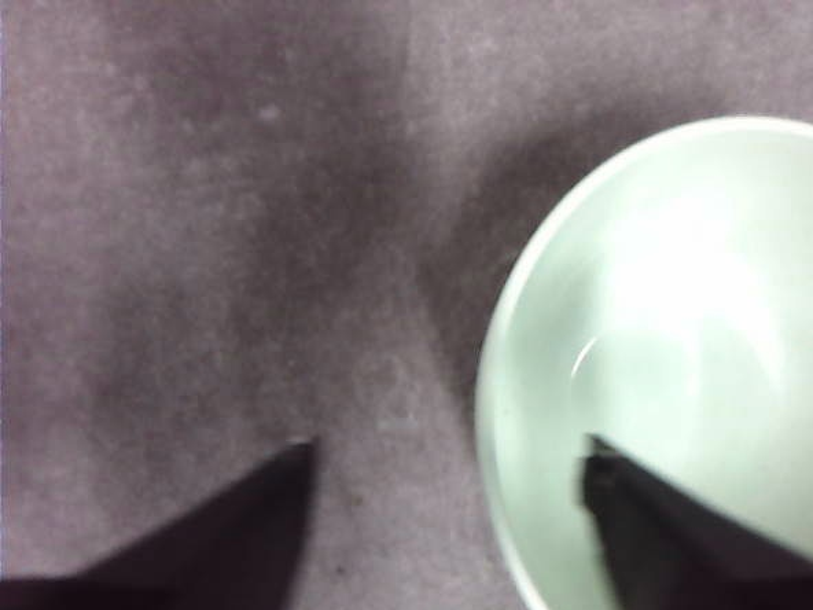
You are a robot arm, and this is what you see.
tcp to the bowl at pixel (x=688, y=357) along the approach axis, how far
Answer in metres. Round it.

About 0.06 metres.

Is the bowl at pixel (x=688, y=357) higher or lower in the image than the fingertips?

The bowl at pixel (x=688, y=357) is higher in the image.

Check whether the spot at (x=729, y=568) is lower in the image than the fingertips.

Yes.

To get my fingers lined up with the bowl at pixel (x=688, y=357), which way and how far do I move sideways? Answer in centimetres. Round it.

7 centimetres right, more or less.

